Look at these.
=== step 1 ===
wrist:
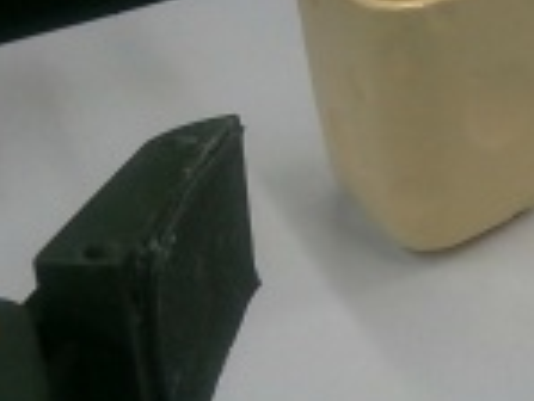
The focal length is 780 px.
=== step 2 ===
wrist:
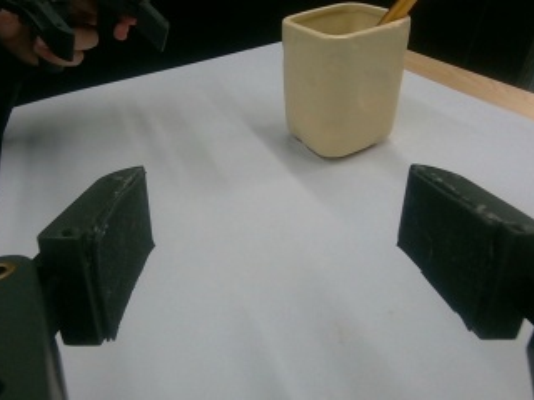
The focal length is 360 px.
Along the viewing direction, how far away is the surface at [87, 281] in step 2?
6.8 centimeters.
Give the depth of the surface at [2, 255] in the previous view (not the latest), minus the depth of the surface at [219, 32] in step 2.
-24.0 centimeters.
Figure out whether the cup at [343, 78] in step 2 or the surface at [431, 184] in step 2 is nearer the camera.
The surface at [431, 184] in step 2.
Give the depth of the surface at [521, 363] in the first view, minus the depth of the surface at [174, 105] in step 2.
-19.6 centimeters.
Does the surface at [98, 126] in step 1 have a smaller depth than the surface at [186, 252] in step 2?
No.
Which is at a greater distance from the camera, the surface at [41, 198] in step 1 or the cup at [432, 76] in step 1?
The surface at [41, 198] in step 1.
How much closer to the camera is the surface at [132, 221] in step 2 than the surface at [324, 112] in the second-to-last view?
23.2 centimeters.
